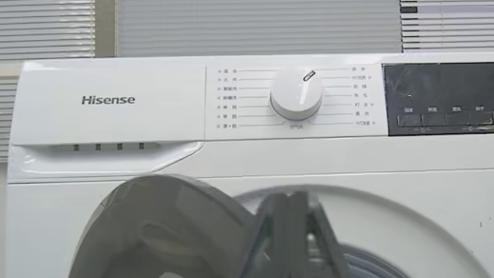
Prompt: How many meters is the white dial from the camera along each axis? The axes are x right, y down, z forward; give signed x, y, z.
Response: (-0.002, -0.037, 0.505)

